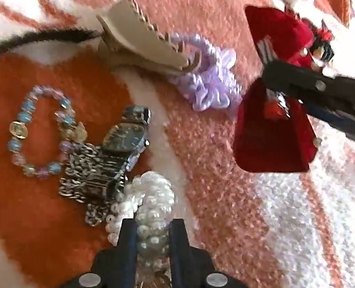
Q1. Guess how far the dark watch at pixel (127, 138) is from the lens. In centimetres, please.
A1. 17.6 cm

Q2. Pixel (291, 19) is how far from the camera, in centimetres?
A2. 17.3 cm

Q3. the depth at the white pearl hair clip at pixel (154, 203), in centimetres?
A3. 12.5 cm

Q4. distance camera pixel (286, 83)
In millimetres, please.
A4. 144 mm

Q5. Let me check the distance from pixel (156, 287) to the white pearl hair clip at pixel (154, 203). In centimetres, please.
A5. 3.9 cm

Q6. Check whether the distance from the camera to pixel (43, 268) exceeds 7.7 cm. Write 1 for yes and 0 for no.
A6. 1

